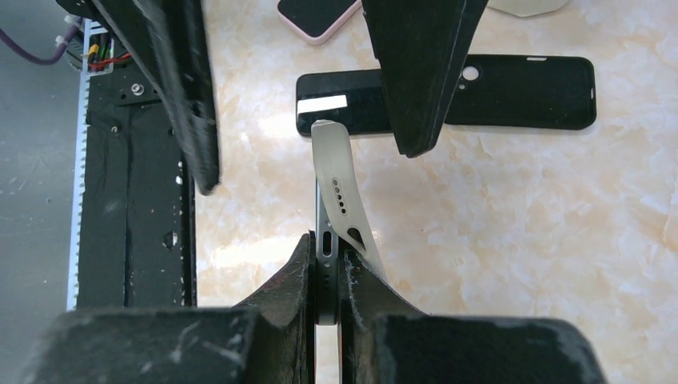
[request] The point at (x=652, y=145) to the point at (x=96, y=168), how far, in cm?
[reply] about 58.2 centimetres
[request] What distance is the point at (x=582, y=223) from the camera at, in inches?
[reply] about 12.8 inches
